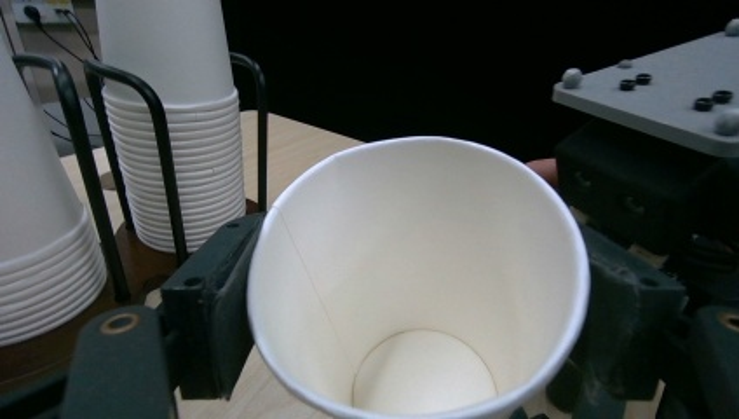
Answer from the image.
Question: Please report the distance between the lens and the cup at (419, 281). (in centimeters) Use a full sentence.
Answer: The depth of the cup at (419, 281) is 12.7 cm.

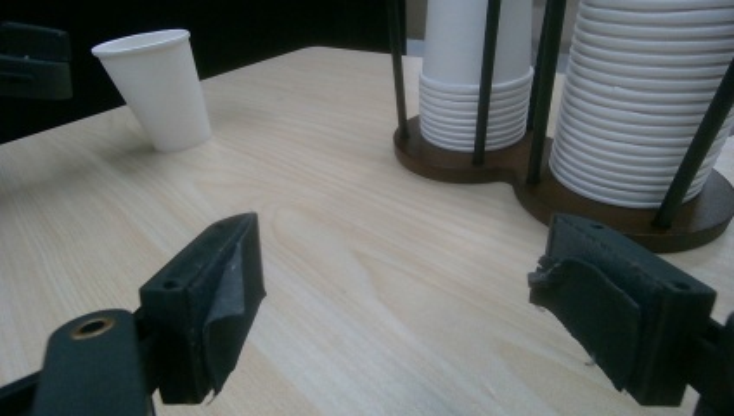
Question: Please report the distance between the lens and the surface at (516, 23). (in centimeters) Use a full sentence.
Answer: The depth of the surface at (516, 23) is 21.2 cm.

